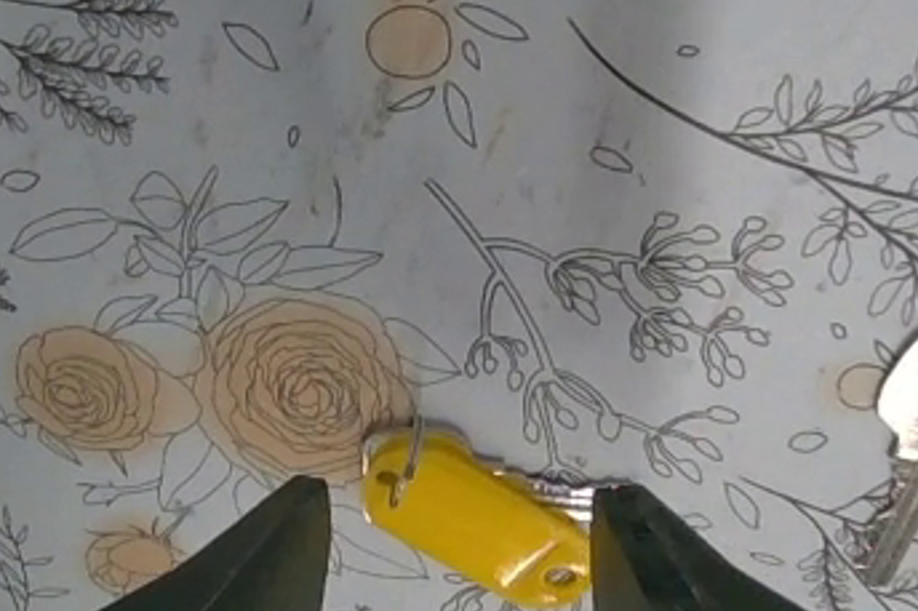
- camera range to the yellow key: 18.9cm
